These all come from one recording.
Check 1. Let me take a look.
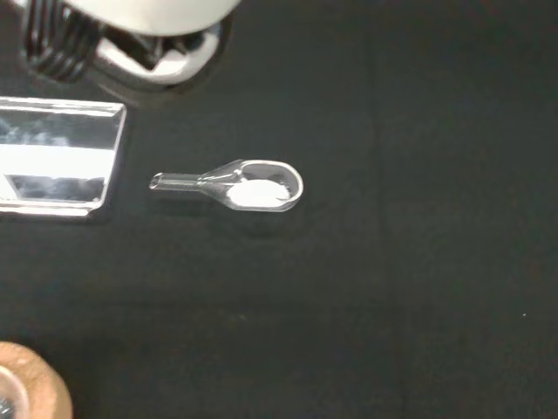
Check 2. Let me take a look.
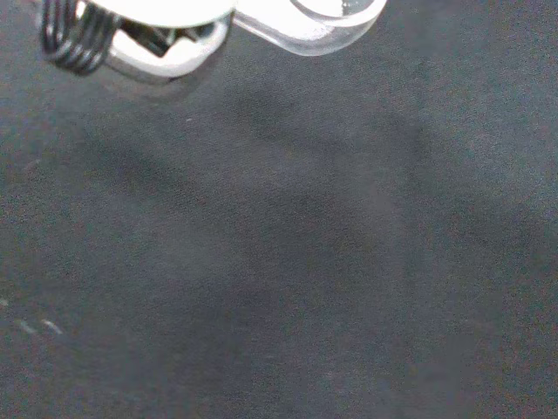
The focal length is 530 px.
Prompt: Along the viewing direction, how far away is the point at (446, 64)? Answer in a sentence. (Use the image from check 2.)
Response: The distance between the lens and the point at (446, 64) is 20.7 centimeters.

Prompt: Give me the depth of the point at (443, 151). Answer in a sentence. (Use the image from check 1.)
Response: Judging by eye, the point at (443, 151) is 42.1 centimeters from the camera.

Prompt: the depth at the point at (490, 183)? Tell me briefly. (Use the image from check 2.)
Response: The depth of the point at (490, 183) is 18.8 centimeters.

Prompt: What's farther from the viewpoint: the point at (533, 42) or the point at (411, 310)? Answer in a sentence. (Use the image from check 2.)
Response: Of the point at (533, 42) and the point at (411, 310), the camera is farther from the point at (533, 42).

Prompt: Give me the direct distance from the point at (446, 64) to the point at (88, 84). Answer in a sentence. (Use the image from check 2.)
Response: The distance from the point at (446, 64) to the point at (88, 84) is 13.1 centimeters.

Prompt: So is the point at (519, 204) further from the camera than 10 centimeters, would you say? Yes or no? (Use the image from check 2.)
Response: Yes.

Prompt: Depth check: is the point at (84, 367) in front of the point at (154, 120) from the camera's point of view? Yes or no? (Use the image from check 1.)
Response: Yes.

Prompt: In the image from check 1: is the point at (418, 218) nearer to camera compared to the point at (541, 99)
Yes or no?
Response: Yes.

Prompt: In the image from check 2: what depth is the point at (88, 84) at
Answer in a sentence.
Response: Looking through the camera, the point at (88, 84) is about 17.6 centimeters away.

